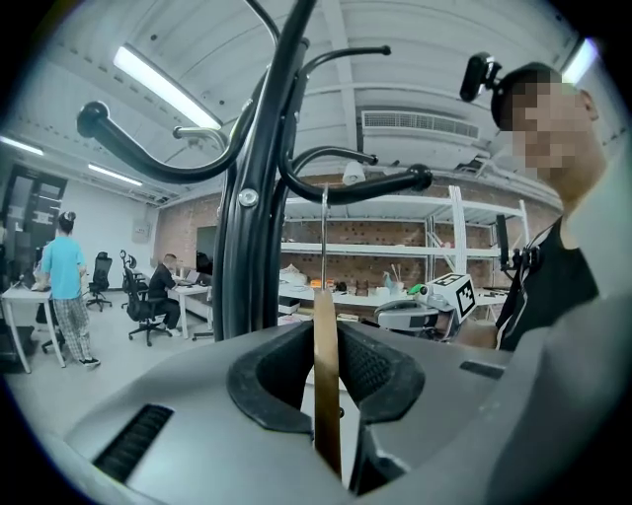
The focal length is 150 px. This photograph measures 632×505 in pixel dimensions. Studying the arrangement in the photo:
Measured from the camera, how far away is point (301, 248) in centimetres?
126.2

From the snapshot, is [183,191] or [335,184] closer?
[335,184]

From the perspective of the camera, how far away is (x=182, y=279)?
214.5 cm

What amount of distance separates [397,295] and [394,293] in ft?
0.13

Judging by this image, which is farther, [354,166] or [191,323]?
[191,323]

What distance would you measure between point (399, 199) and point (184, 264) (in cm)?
398.5

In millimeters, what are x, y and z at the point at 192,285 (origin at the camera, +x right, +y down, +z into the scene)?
(-2047, 573, 1969)

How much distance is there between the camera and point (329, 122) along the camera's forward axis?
1.41 m

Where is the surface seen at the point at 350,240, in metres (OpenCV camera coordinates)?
(0.395, -0.127, 1.809)

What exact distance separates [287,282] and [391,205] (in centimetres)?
124.5

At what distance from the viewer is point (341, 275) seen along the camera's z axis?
180.7 centimetres

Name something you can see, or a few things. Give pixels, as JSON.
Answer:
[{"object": "coat rack", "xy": [242, 197]}, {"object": "hanger", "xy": [327, 394]}, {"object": "wire hook", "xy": [323, 237]}]

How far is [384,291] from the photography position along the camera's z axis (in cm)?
117.2

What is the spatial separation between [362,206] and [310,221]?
768 mm

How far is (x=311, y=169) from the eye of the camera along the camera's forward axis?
6.703 feet

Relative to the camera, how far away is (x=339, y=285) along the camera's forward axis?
138.1 cm

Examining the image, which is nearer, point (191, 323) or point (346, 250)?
point (346, 250)

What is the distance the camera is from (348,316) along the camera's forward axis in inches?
57.90
